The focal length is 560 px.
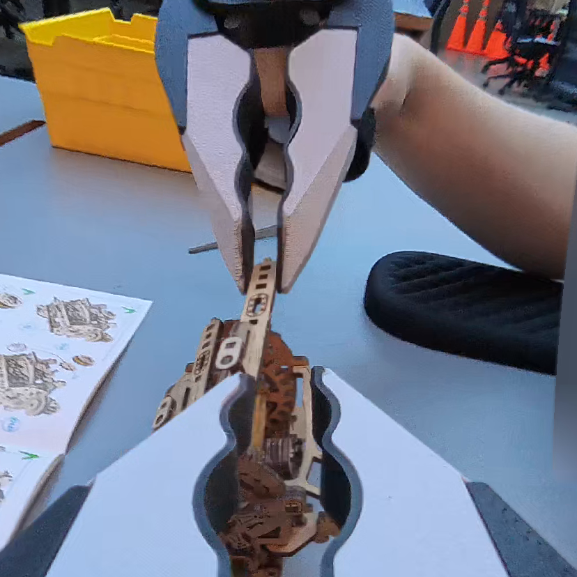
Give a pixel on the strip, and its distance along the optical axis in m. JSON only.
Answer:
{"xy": [254, 316], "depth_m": 0.190}

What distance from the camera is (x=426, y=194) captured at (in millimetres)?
419

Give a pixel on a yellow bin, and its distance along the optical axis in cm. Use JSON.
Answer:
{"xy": [110, 98], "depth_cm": 59.4}

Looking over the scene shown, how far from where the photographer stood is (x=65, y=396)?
27.9 centimetres

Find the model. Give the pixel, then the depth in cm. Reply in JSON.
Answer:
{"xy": [269, 467], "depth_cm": 17.5}

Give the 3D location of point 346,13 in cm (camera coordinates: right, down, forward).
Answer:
(2.2, -9.8, 24.5)

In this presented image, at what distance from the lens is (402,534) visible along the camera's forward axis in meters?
0.078

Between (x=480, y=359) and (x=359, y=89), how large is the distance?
0.220 m

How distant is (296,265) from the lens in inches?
8.31

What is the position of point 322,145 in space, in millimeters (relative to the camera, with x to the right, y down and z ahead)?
(12, -47, 221)

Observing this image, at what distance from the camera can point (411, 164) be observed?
1.306 feet

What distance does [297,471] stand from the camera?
0.188 meters

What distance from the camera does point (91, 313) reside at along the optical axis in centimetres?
36.5

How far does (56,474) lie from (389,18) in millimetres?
231

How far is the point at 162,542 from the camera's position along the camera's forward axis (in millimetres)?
77
